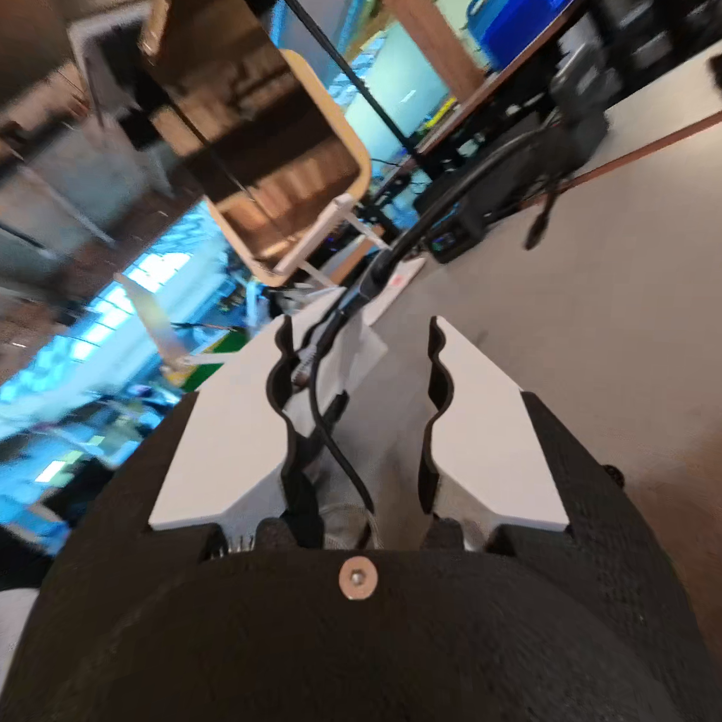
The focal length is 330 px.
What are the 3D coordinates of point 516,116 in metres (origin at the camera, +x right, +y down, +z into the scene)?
(1.006, -1.589, 2.081)

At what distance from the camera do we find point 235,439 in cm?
7.9

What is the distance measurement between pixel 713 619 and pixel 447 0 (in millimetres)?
6750

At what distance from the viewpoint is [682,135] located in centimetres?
25.4

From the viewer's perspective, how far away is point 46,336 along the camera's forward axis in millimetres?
4558

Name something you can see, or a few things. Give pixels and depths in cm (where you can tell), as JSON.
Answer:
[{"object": "black cable", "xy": [315, 388]}, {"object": "small lit display", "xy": [450, 237], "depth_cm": 43.5}, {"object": "grey table", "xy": [566, 293], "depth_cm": 23.4}]

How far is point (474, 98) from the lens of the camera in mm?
1571

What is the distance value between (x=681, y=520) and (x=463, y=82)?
311.6 centimetres

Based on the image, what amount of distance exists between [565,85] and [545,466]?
39.8cm

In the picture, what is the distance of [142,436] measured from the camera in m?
4.749

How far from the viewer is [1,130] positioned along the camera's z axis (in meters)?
2.580

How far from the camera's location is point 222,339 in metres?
1.162

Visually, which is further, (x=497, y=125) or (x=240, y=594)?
(x=497, y=125)

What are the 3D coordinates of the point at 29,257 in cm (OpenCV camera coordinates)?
(-404.6, -127.8, 402.4)

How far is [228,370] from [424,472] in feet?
0.210

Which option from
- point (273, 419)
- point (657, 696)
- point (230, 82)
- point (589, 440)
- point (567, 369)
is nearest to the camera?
point (657, 696)

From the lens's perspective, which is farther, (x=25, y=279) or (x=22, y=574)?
(x=25, y=279)

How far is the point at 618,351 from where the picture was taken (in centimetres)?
17.3
